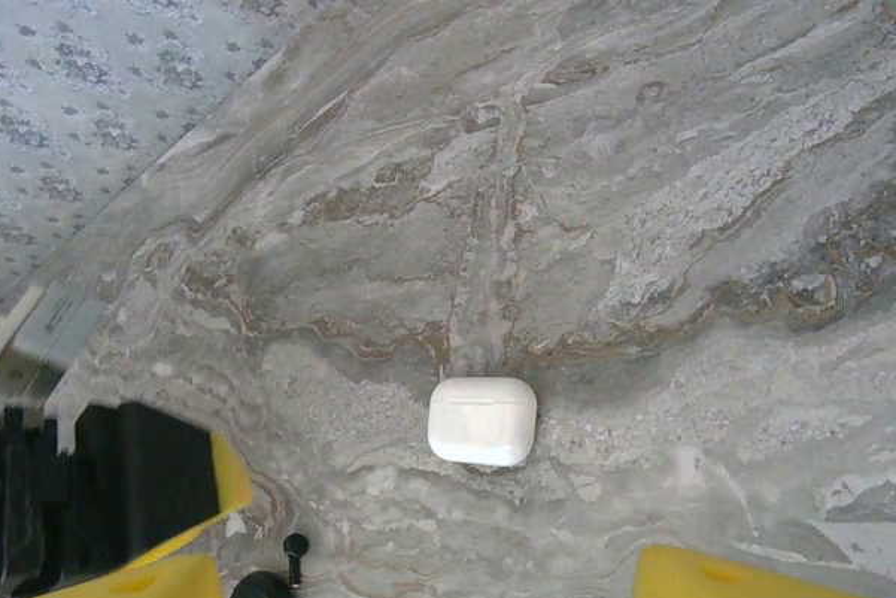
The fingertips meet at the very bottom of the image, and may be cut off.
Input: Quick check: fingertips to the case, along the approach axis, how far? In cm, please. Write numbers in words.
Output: Eighteen centimetres
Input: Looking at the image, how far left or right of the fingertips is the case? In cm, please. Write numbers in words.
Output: Three centimetres to the right
